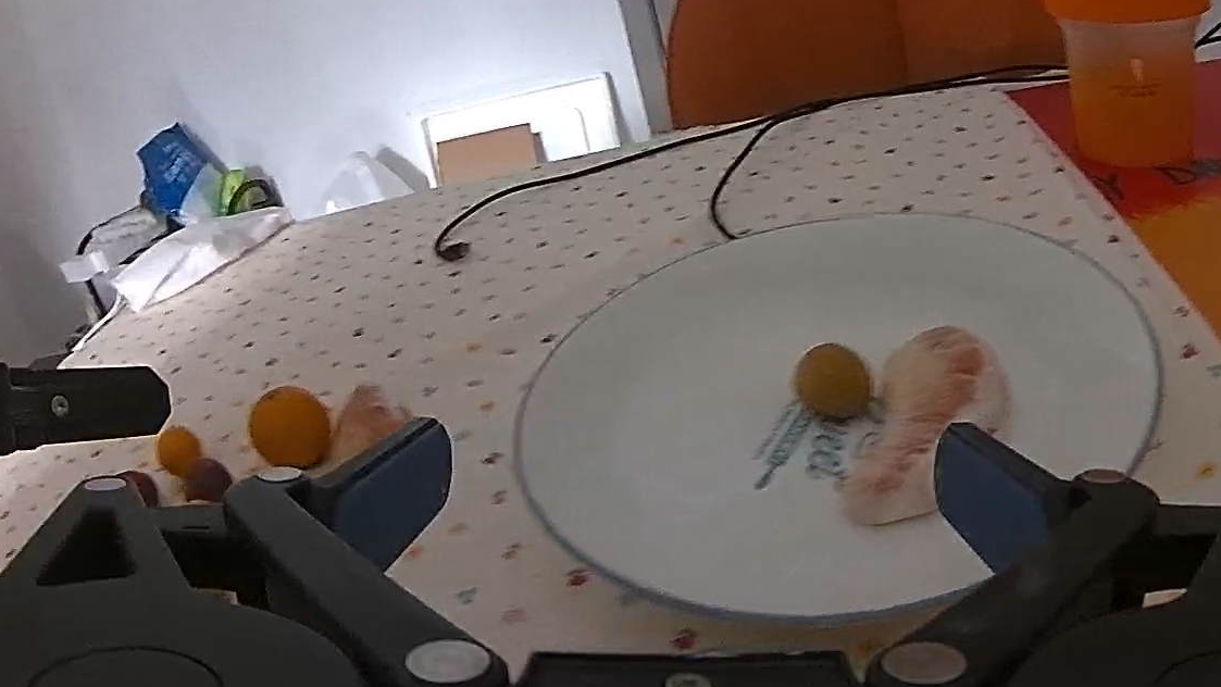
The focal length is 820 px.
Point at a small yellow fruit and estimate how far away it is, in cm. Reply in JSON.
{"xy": [831, 382], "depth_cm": 26.8}
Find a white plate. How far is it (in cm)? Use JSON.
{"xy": [650, 411], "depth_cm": 28.9}
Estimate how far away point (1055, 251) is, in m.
0.278
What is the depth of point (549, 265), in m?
0.458
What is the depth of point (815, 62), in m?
0.777
